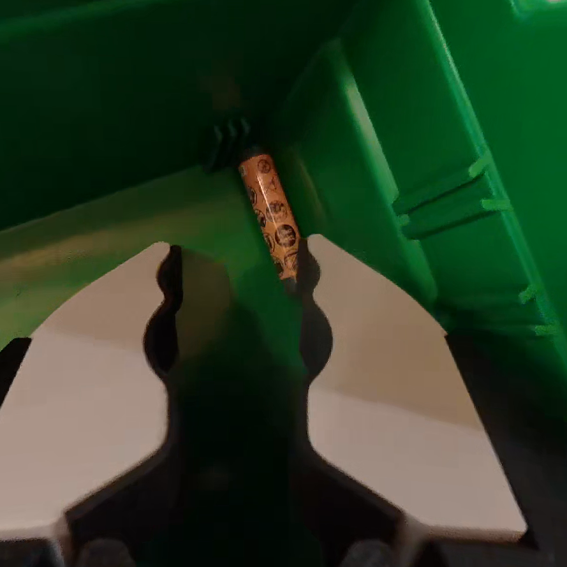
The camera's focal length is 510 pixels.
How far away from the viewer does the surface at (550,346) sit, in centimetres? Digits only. 9.5
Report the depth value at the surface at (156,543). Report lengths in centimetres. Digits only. 13.9
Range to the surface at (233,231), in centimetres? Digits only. 15.4
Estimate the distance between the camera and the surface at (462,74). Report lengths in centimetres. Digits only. 9.0
